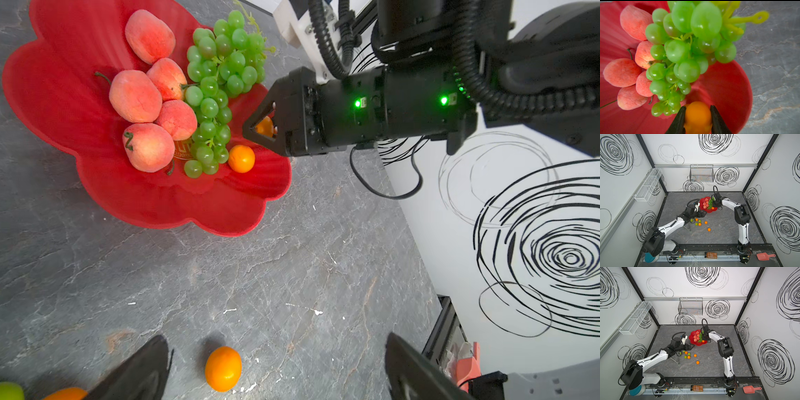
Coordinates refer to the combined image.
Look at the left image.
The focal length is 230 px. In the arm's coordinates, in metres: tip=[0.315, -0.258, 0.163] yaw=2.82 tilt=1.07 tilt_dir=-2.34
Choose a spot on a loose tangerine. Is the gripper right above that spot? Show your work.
Loose tangerine: at (222, 368)
Spot straight below the gripper: (168, 335)
Error right in the image ≈ 0.043 m
Error up in the image ≈ -0.025 m
Image right, in the arm's axes = (cos(yaw), sin(yaw)) = (cos(2.82), sin(2.82)) = (-0.949, 0.316)
Image up, in the arm's axes = (-sin(yaw), cos(yaw)) = (-0.316, -0.949)
Move = error right · image right + error up · image up = 0.043 · (-0.949, 0.316) + (-0.025) · (-0.316, -0.949) = (-0.033, 0.037) m
Target = tip + move = (0.315, -0.258) + (-0.033, 0.037) = (0.282, -0.221) m
Length of the move = √((-0.033)² + 0.037²) = 0.050 m
Lined up (within 0.02 m)? 0.050 ≥ 0.02, so no
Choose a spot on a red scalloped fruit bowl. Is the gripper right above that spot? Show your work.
Red scalloped fruit bowl: at (170, 202)
Spot straight below the gripper: (168, 335)
Error right in the image ≈ -0.023 m
Error up in the image ≈ 0.106 m
Image right, in the arm's axes = (cos(yaw), sin(yaw)) = (cos(2.82), sin(2.82)) = (-0.949, 0.316)
Image up, in the arm's axes = (-sin(yaw), cos(yaw)) = (-0.316, -0.949)
Move = error right · image right + error up · image up = -0.023 · (-0.949, 0.316) + 0.106 · (-0.316, -0.949) = (-0.012, -0.108) m
Target = tip + move = (0.315, -0.258) + (-0.012, -0.108) = (0.303, -0.366) m
Length of the move = √((-0.012)² + (-0.108)²) = 0.109 m
Lined up (within 0.02 m)? 0.109 ≥ 0.02, so no
